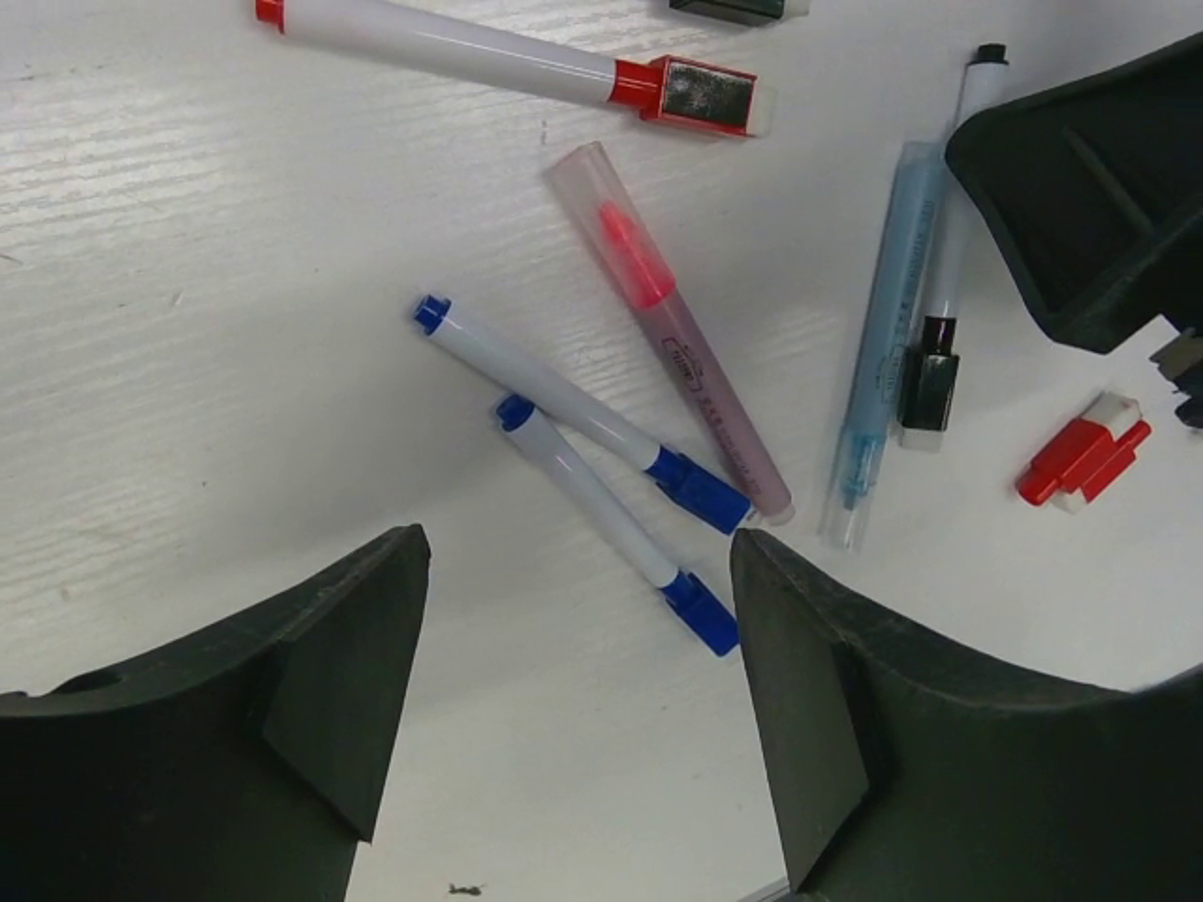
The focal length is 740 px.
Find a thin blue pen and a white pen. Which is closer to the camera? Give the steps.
Thin blue pen: pixel (921, 168), depth ≈ 19.8 cm
White pen: pixel (448, 327), depth ≈ 16.6 cm
Comparison: 16.6 < 19.8
Closer: white pen
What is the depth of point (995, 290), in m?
0.224
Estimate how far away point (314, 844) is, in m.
0.093
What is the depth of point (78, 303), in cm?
14.6
